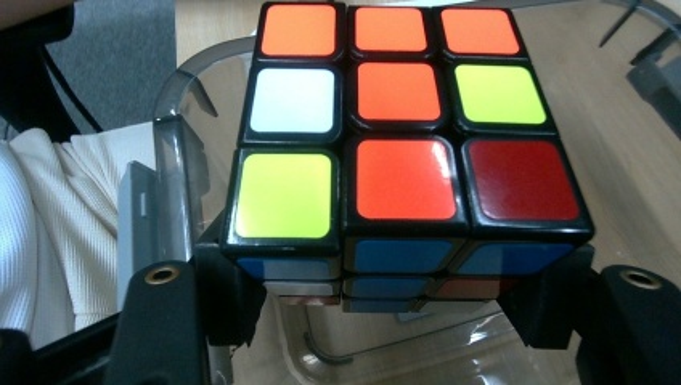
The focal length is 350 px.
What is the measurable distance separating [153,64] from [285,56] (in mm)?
1373

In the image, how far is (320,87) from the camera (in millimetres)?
72

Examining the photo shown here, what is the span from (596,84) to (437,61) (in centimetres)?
32.6

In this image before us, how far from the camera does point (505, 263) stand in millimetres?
69

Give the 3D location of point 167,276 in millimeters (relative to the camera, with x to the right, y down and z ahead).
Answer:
(-34, 17, 69)

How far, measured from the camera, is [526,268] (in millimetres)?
71

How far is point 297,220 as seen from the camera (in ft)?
0.198

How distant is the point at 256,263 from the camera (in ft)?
0.209

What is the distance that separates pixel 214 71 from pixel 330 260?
11.5 cm

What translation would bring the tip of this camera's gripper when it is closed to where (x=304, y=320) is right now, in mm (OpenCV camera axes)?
(-31, 74, 107)

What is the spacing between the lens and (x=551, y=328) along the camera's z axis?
0.243 ft

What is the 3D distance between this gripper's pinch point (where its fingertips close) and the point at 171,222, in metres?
0.070

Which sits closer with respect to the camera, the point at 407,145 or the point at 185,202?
the point at 407,145

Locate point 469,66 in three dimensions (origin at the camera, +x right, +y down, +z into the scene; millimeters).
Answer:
(27, -27, 74)

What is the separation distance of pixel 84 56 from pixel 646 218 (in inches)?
61.45

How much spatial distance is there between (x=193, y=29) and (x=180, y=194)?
266 mm

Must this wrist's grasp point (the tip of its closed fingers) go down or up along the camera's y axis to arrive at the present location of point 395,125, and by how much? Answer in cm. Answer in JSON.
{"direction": "up", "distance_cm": 1.9}

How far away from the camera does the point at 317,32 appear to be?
0.257 ft

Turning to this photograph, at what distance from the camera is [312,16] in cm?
8.1

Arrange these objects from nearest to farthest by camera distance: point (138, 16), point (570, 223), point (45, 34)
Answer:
point (570, 223) < point (45, 34) < point (138, 16)

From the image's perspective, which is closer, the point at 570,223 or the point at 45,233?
the point at 570,223

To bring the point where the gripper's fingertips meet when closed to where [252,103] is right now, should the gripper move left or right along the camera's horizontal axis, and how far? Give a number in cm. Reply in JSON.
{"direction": "left", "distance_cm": 2.6}

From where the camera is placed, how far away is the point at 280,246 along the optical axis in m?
0.059

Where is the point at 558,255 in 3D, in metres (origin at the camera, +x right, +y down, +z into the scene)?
(0.041, 0.012, 0.065)

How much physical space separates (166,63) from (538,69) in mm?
1251

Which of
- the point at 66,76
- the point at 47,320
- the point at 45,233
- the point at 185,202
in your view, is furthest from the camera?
the point at 66,76

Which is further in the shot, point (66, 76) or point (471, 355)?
point (66, 76)
